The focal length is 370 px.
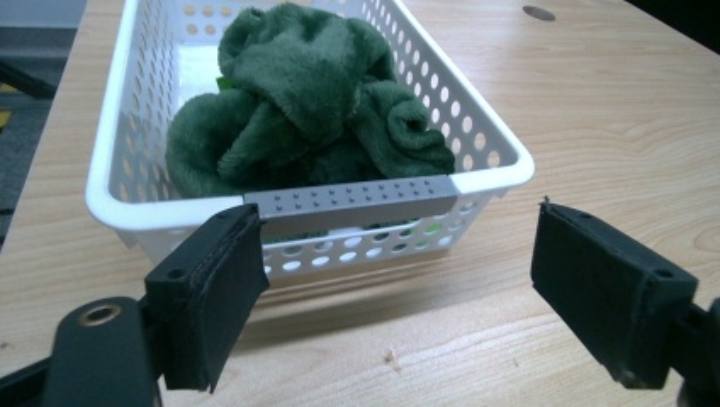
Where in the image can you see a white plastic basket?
(495, 161)

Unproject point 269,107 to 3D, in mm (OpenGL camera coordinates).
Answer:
(-40, 42, -162)

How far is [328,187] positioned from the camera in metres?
0.132

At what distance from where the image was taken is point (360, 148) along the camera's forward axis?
204 millimetres

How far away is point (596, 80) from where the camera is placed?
1.340 ft

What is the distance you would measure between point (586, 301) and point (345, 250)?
0.114m

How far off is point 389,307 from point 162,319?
0.456ft

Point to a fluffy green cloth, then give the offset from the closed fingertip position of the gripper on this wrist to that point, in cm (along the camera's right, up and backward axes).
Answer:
[308, 102], offset (-3.2, 5.1, -4.4)

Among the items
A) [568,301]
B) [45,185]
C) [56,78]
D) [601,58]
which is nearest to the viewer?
[568,301]

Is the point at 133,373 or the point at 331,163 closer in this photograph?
the point at 133,373

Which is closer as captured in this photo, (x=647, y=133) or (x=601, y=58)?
(x=647, y=133)

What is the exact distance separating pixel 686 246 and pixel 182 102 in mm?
371

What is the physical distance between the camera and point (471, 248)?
22.3cm

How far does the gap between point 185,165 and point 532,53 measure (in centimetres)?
41.3

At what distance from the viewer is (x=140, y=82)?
0.178 meters

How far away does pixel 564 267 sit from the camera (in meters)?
0.085

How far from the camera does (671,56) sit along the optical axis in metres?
0.496

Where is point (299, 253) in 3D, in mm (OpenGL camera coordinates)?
(-28, -23, -168)

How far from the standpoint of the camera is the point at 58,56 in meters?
1.198
